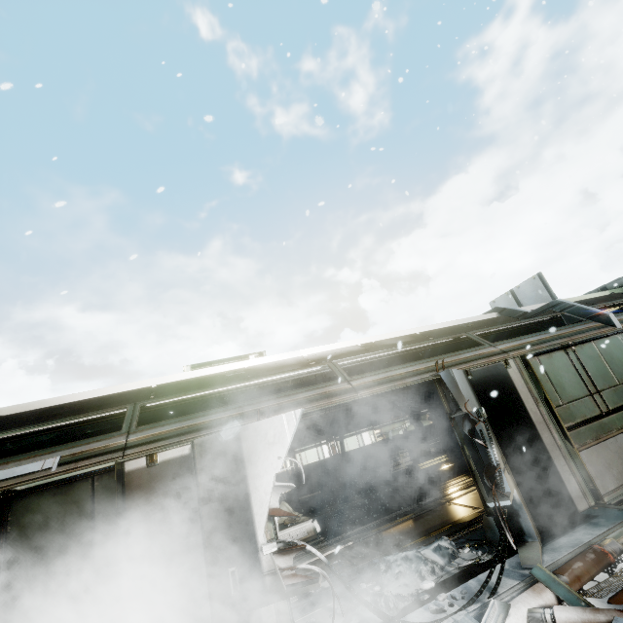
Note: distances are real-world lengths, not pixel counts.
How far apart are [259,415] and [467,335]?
5360mm

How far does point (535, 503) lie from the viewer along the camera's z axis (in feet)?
16.8

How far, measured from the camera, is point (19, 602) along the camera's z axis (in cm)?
320

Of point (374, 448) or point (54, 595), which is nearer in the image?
point (54, 595)

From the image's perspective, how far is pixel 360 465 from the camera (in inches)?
498

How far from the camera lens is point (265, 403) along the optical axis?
5.18 metres

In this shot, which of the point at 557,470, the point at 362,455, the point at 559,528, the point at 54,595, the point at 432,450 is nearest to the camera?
the point at 54,595

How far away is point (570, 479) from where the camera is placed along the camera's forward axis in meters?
5.47

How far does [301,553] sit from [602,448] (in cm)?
744

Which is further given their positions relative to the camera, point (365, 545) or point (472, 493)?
point (472, 493)

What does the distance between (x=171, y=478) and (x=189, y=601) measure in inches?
52.9

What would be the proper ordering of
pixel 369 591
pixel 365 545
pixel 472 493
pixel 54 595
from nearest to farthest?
pixel 54 595
pixel 369 591
pixel 365 545
pixel 472 493

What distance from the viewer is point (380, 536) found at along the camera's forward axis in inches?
317

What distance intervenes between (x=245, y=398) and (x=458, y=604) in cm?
696

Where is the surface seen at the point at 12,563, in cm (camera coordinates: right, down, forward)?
(-317, 266, 330)

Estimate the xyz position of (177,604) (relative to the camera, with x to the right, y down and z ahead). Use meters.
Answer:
(-1.56, 3.42, 3.62)

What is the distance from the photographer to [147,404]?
18.4ft

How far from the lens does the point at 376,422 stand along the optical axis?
1352 cm

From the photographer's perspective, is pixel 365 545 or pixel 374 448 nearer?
pixel 365 545

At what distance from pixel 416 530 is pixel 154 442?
22.8 feet

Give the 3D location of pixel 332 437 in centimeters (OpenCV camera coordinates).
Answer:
(85, 510, 1260)

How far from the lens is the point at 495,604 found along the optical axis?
3574mm

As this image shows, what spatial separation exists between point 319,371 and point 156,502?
388 centimetres
